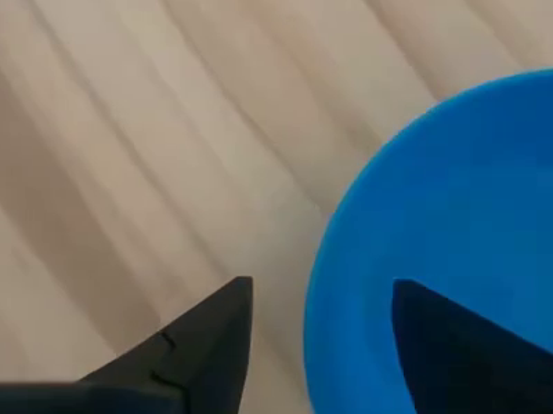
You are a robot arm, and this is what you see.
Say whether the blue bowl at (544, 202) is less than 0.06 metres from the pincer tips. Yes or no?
no
